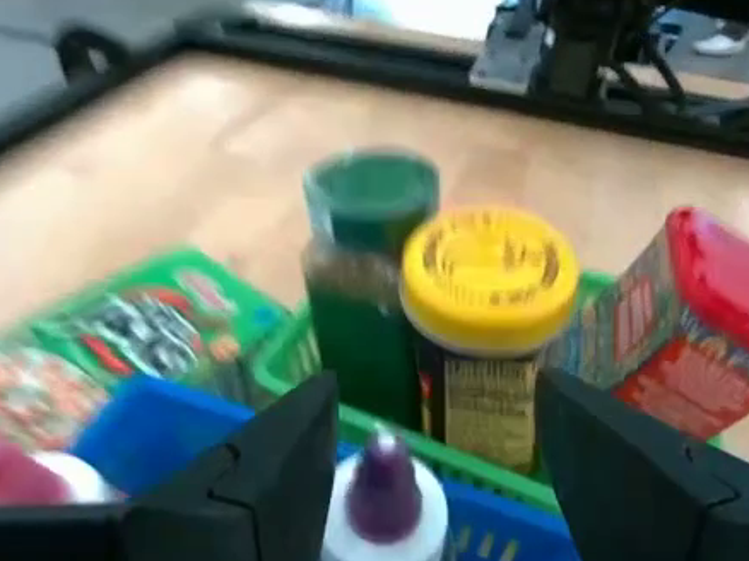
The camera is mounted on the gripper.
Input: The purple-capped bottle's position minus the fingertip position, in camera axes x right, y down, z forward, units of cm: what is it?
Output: (-1.0, 1.9, -0.8)
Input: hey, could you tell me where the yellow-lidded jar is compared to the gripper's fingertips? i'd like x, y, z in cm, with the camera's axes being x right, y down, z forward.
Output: (1.7, -1.0, 2.9)
